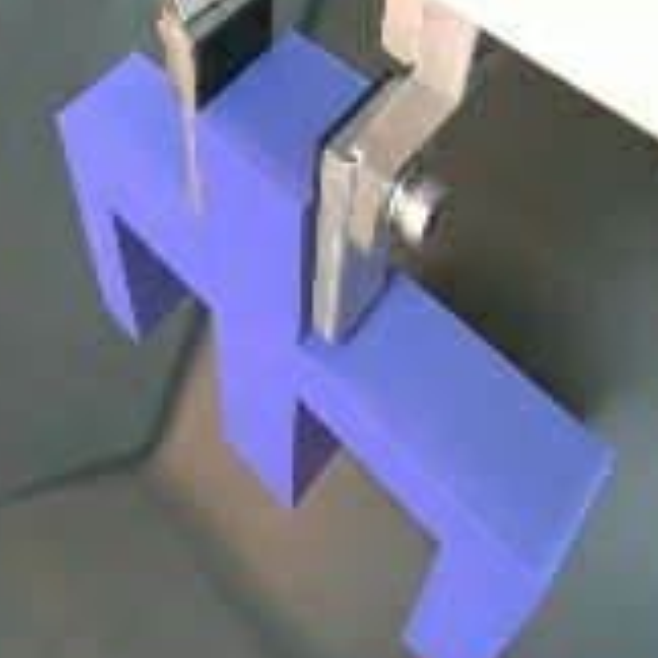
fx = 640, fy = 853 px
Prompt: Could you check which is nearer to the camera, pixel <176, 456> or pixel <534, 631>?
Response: pixel <534, 631>

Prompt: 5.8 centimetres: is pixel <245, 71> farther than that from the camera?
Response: yes

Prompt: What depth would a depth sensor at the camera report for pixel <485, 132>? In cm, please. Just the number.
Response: 41.7

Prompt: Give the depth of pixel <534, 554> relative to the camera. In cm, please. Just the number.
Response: 12.7

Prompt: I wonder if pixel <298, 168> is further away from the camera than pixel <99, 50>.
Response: no

